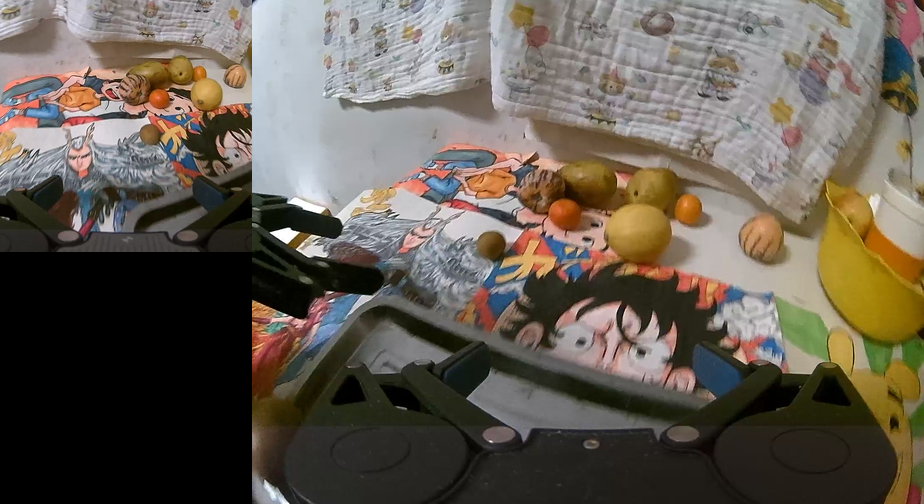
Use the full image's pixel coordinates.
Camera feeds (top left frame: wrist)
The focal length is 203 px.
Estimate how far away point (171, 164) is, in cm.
24.7
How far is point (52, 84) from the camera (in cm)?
35.5
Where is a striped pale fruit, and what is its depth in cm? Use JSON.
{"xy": [235, 76], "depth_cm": 39.3}
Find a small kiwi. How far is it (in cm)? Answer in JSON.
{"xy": [149, 134], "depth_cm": 26.1}
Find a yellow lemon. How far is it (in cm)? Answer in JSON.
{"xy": [206, 93], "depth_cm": 30.8}
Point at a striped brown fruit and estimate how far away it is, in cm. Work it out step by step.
Pixel: (135, 89)
Edges: (118, 89), (150, 89)
Span in pixels = 150 - 118 = 32 px
Real span ≈ 5.1 cm
Depth = focal length × real span / span in pixels = 203 × 5.1 / 32 = 32.4 cm
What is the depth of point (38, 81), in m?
0.35
